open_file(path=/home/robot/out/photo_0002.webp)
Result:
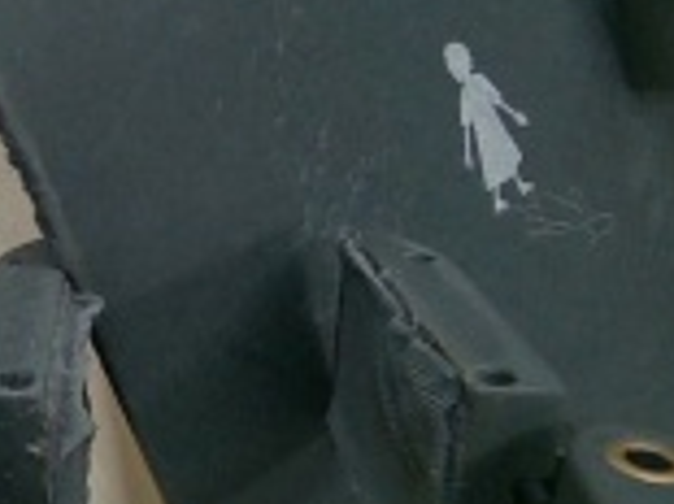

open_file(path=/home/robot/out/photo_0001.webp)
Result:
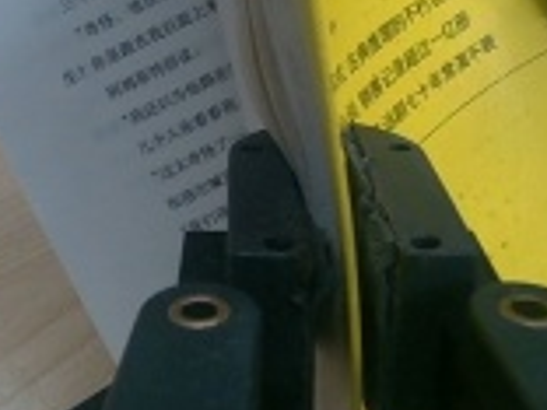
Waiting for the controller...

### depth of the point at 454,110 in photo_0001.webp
14.1 cm.

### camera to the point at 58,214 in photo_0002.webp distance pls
Maybe 8.4 cm.

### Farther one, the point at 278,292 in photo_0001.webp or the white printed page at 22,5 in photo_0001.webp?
the white printed page at 22,5 in photo_0001.webp

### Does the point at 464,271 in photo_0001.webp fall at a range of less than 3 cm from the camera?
no

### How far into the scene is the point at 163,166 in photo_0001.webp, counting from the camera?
Around 12.2 cm.

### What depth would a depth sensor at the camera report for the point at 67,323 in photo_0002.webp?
Depth: 7.9 cm.

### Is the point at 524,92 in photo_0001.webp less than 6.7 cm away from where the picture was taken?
no

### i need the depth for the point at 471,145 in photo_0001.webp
It's roughly 14.3 cm from the lens.

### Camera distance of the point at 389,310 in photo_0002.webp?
Somewhere near 8.7 cm.

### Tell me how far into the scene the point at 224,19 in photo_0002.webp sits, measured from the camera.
9.7 cm, roughly.

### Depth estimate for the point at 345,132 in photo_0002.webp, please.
Somewhere near 10.7 cm.

